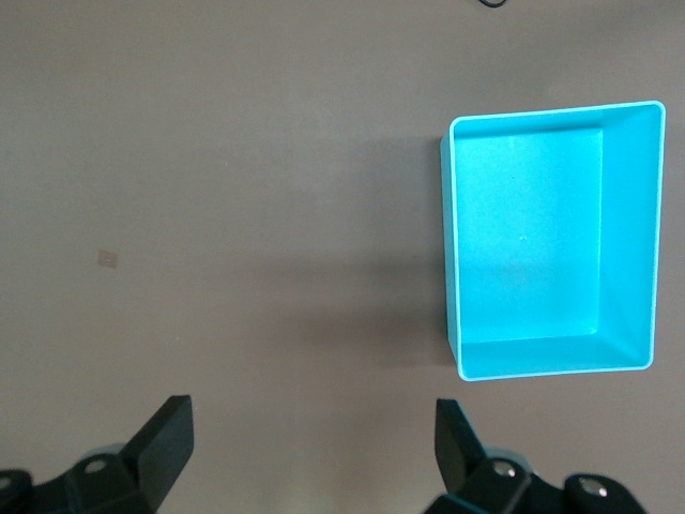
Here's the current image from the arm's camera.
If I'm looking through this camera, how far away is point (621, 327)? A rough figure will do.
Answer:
I'd say 0.55m.
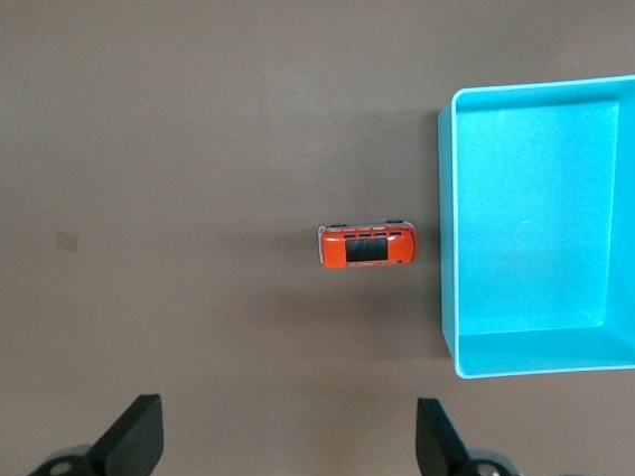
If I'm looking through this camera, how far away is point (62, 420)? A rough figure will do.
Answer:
I'd say 0.62m.
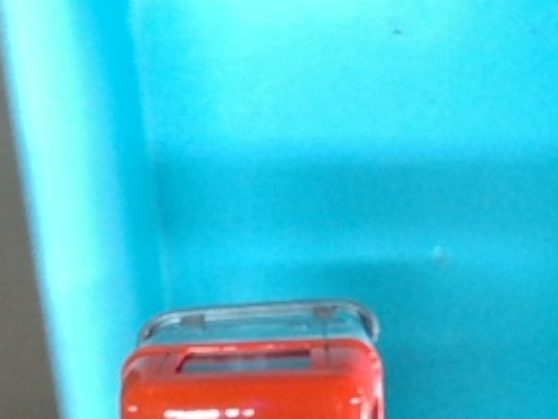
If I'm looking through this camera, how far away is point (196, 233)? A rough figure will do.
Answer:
I'd say 0.29m.
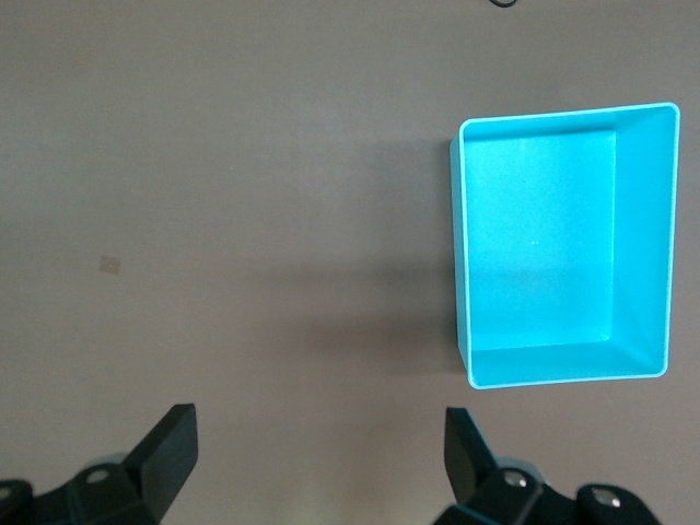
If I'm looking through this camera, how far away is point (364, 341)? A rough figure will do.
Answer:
I'd say 0.62m.
